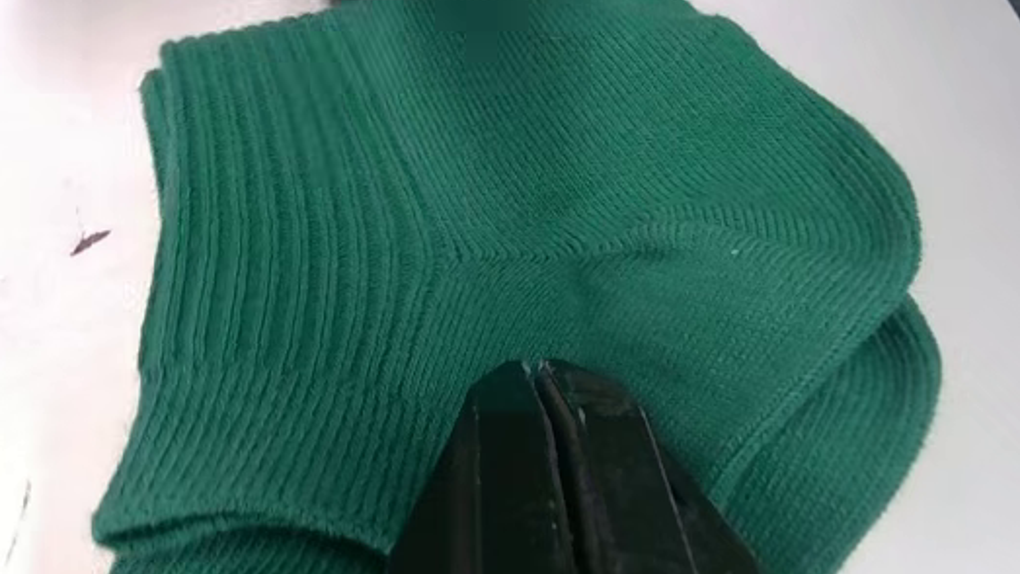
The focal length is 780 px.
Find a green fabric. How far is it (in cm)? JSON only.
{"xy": [523, 215], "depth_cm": 10.8}
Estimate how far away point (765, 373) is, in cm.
8.9
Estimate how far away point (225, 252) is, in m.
0.10
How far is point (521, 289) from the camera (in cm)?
10.3
